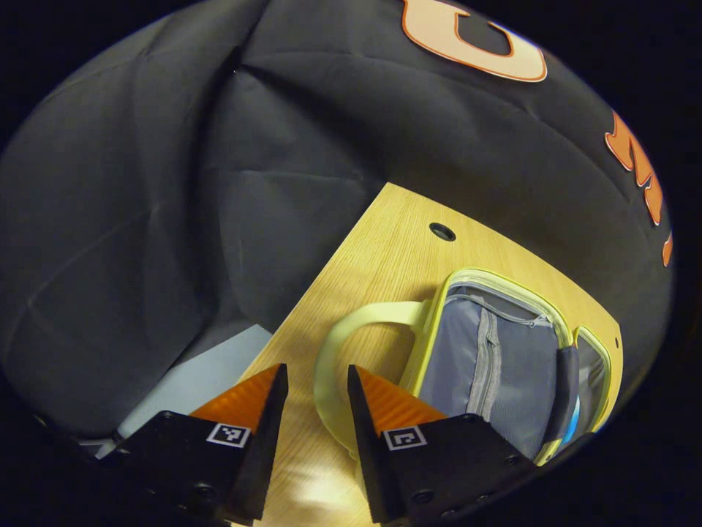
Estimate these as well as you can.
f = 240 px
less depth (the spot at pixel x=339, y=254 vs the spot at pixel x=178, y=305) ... the spot at pixel x=339, y=254
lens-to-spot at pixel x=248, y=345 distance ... 25.7 inches
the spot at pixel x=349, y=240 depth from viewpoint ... 12.6 inches
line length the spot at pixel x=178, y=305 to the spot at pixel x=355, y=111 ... 26.2 inches
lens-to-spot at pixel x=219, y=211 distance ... 18.8 inches
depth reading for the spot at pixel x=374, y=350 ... 7.7 inches
